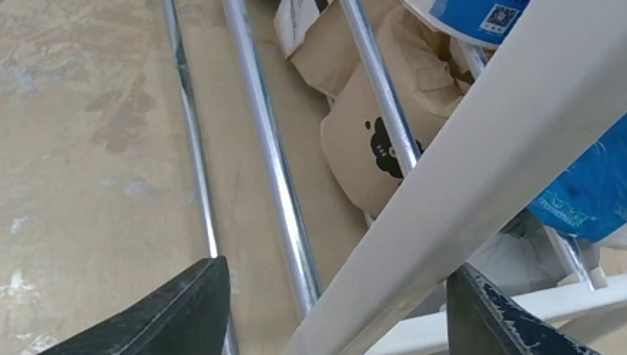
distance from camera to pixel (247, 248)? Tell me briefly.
42.5 centimetres.

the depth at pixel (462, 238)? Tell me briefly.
It's about 11.9 centimetres away.

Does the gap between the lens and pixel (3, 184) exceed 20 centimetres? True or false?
True

